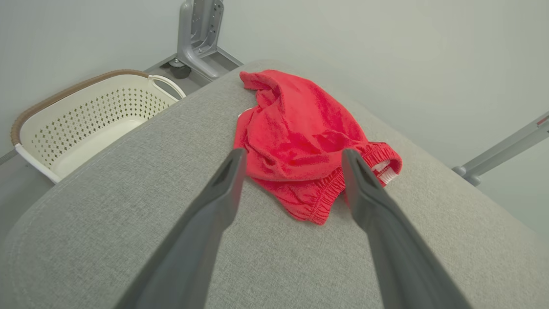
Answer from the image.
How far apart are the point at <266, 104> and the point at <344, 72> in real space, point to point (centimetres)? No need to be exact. 52 cm
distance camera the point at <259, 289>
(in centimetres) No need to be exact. 21 cm
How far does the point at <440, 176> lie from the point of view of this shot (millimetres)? 404 mm
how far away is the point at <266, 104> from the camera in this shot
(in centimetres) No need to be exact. 31 cm
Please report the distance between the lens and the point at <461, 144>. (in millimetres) 695 mm
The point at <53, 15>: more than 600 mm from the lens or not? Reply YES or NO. NO
